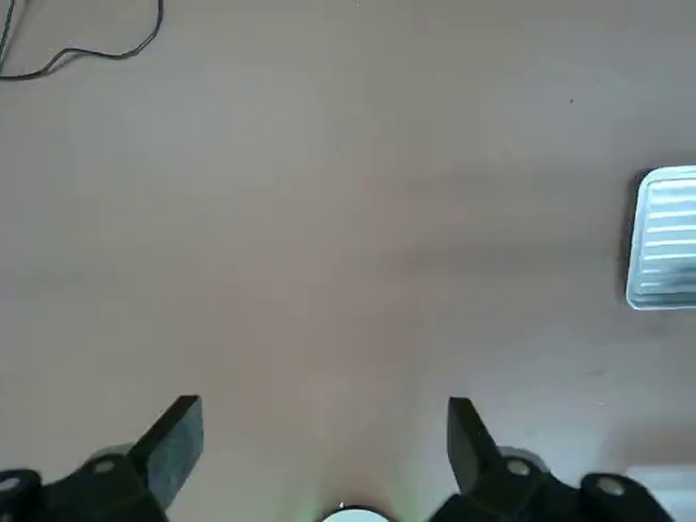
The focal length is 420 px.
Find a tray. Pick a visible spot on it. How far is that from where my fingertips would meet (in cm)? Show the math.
Where the fingertips would meet: pixel (327, 403), depth ≈ 15.6 cm
Tray: pixel (666, 252), depth ≈ 58.3 cm
Ahead = object depth − fingertip depth = 58.3 − 15.6 = 42.7 cm
Right of the fingertips ≈ 44.9 cm
Down from the fingertips ≈ -7.0 cm
Total distance = √(ahead² + right² + down²) = √(42.7² + 44.9² + (-7.0)²) = 62.4 cm
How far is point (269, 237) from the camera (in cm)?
58.7
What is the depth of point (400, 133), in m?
0.546
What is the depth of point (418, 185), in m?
0.565
